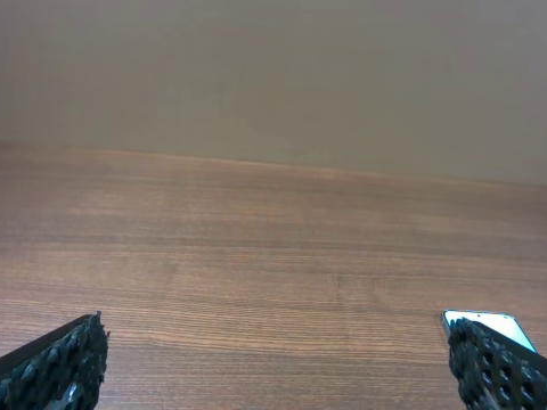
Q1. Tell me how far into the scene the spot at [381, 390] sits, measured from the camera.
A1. I'd estimate 0.274 m.

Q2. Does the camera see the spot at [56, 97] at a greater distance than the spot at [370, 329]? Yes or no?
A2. yes

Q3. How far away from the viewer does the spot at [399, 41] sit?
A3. I'd estimate 0.531 m.

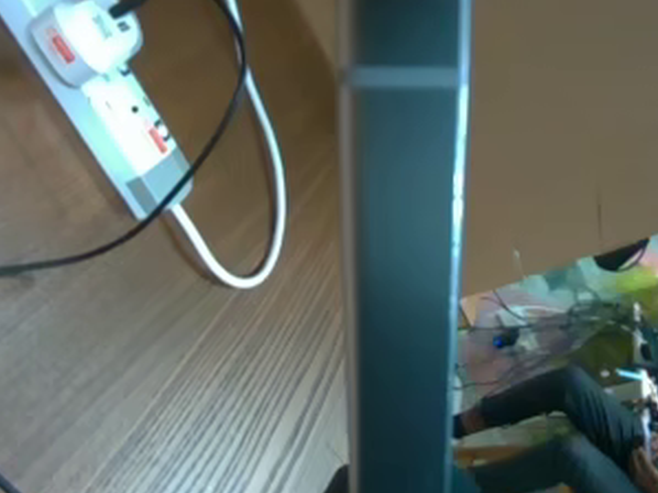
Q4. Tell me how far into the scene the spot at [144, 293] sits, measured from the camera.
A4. I'd estimate 0.510 m.

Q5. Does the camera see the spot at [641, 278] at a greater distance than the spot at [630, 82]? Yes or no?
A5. yes

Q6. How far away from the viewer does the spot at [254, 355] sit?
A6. I'd estimate 0.590 m.

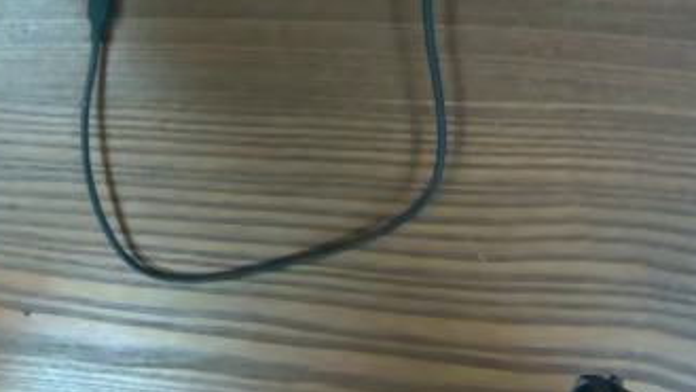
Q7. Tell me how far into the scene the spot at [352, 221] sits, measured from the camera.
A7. I'd estimate 0.346 m.

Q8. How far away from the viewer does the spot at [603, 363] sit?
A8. I'd estimate 0.349 m.

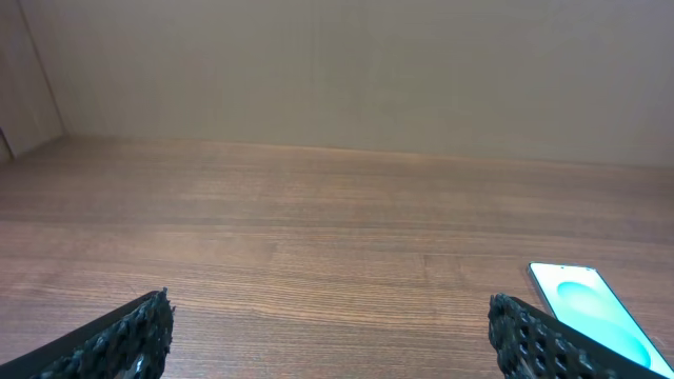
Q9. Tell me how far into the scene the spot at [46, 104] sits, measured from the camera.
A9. I'd estimate 0.600 m.

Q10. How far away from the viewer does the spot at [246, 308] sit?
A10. I'd estimate 0.305 m.

